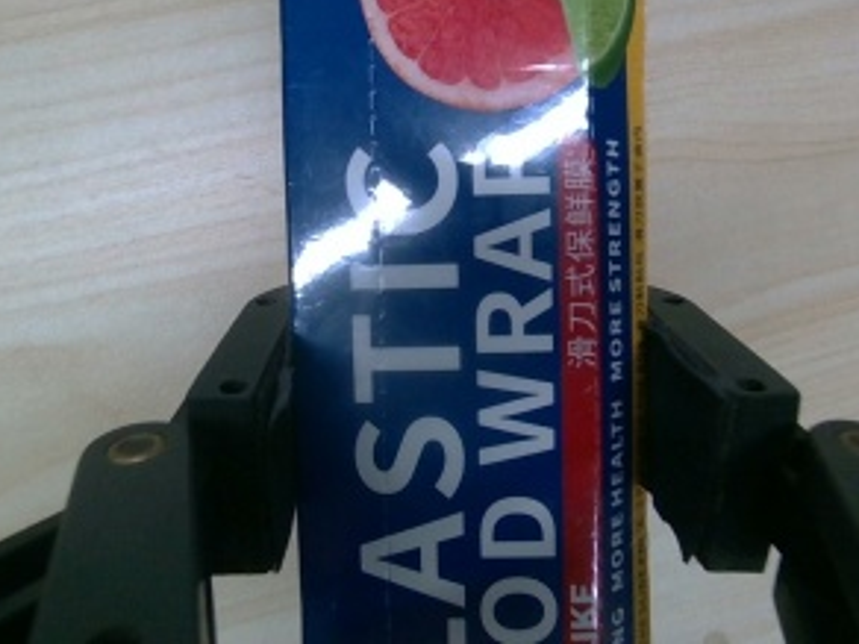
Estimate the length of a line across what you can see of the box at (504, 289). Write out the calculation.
True span ≈ 3.9 cm
Edge pixels: (294, 291), (641, 289)
Apparent span = √((641 − 294)² + (291 − 289)²) = 347 px
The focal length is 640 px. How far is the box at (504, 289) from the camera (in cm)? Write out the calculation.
Depth = focal length × true span ÷ apparent span = 640 × 3.9 ÷ 347 = 7.2 cm
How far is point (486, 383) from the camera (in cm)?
7.1
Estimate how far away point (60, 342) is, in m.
0.131
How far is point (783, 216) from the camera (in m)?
0.148
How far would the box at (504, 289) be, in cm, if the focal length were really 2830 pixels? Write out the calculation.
Depth = focal length × true span ÷ apparent span = 2830 × 3.9 ÷ 347 = 31.8 cm
